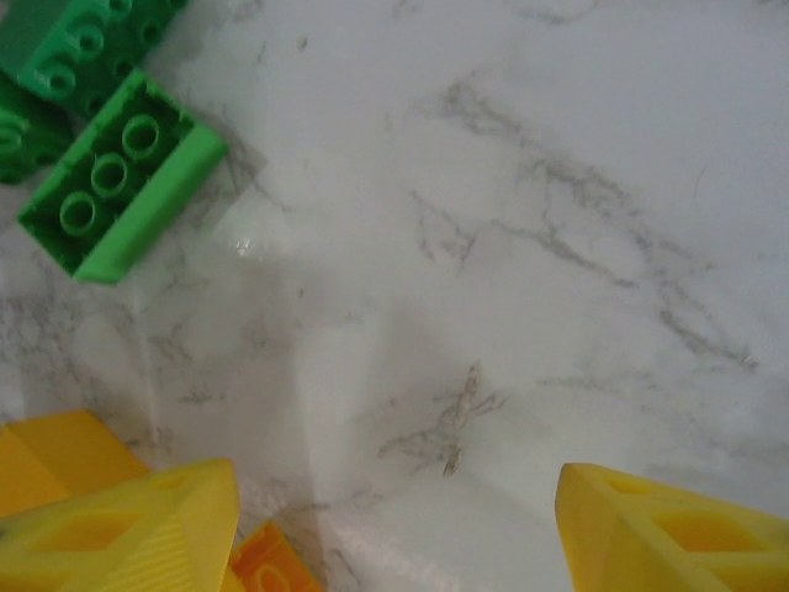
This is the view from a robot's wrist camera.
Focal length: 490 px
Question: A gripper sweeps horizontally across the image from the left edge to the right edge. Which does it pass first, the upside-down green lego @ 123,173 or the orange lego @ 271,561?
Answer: the upside-down green lego

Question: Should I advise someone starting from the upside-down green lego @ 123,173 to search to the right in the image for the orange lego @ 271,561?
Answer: yes

